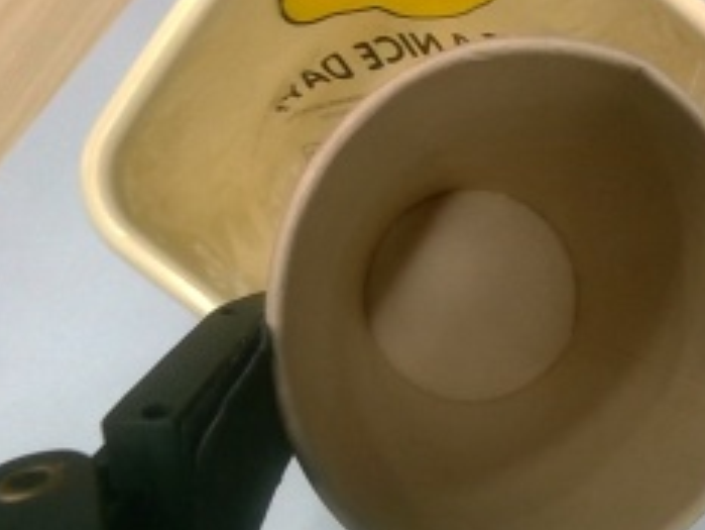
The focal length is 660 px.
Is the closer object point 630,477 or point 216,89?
point 630,477

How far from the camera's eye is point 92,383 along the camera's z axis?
334mm

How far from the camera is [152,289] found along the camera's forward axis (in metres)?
0.333

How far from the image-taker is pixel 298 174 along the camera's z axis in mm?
315

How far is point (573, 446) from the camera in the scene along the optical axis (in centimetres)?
9.8

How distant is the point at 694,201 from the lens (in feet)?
0.272

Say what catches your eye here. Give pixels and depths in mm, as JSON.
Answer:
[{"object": "bin", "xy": [167, 152], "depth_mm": 220}]

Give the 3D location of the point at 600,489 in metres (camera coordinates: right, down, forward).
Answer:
(0.034, 0.031, 0.085)

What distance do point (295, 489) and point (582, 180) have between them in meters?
0.263

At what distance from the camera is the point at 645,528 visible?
0.239 ft

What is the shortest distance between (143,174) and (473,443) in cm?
13.6

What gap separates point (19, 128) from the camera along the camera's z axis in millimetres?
363

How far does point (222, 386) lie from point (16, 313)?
30.2 centimetres

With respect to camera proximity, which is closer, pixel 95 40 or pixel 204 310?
pixel 204 310

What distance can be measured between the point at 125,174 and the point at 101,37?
6.88 inches

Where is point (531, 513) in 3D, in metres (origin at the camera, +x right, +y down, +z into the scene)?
(0.025, 0.035, 0.087)

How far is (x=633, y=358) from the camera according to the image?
0.103 metres
